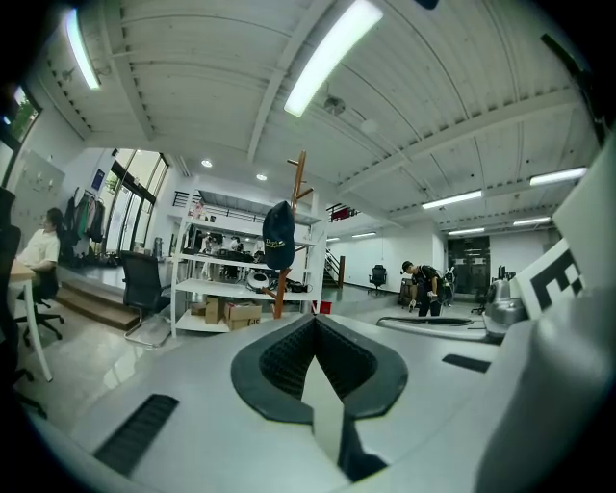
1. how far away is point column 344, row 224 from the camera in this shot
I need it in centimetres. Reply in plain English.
From the viewpoint of this photo, point column 344, row 224 is 536.4 cm away.
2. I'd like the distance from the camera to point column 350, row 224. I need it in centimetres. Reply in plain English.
The camera is separated from point column 350, row 224 by 508.8 cm.
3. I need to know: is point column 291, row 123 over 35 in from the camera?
Yes.
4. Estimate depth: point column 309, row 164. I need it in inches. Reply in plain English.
Point column 309, row 164 has a depth from the camera of 92.3 in.
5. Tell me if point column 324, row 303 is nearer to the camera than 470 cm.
Yes.
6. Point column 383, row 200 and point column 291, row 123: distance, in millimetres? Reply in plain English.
Point column 383, row 200 and point column 291, row 123 sit about 2685 mm from each other.
